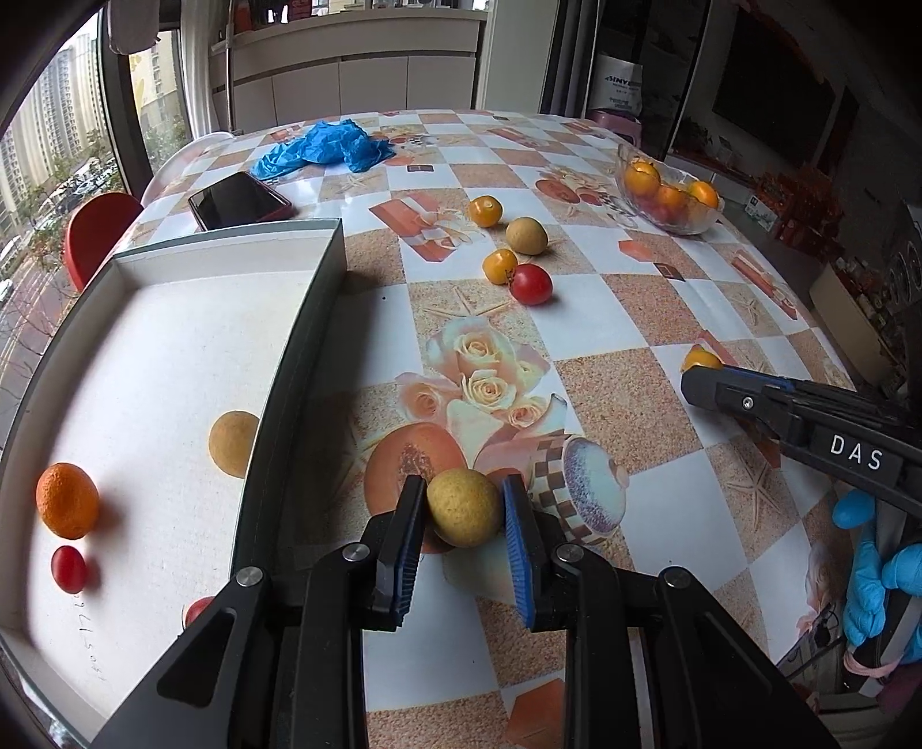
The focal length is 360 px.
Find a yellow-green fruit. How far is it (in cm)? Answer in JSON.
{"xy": [464, 507], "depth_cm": 10.3}
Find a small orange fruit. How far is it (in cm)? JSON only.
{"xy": [699, 360], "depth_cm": 15.0}
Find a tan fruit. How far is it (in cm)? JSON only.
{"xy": [233, 443], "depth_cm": 10.8}
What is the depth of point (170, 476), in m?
0.114
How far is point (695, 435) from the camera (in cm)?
15.4
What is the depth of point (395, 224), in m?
0.230
